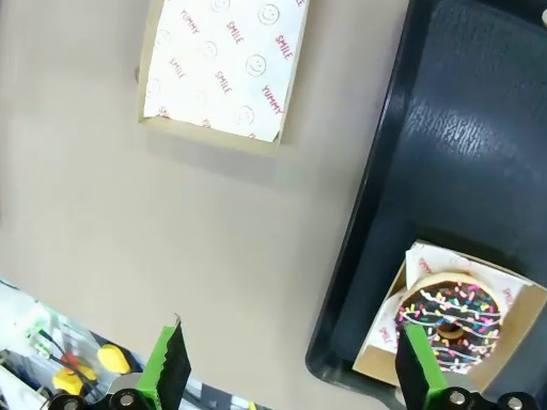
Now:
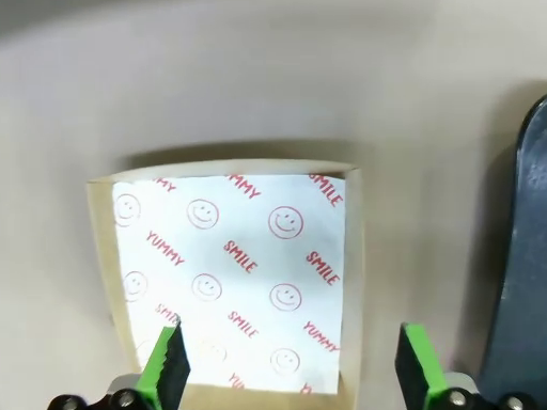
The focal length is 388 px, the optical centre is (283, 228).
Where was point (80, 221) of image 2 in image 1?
[140, 3]
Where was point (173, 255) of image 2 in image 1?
[193, 27]
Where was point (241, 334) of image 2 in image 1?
[220, 89]
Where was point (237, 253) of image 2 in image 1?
[233, 30]
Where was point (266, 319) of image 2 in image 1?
[239, 80]
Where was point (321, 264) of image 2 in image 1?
[283, 44]
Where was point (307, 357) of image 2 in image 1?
[259, 114]
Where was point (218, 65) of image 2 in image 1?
out of view
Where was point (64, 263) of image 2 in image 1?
[117, 31]
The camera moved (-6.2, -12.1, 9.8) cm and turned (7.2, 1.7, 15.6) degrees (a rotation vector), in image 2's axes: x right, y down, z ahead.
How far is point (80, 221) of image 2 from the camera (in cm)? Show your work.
Match in image 1: (140, 3)
Lens distortion: too large to triangulate
Estimated depth ≈ 21.8 cm
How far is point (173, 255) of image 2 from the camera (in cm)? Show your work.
Match in image 1: (193, 27)
Lens distortion: too large to triangulate
Estimated depth ≈ 21.1 cm
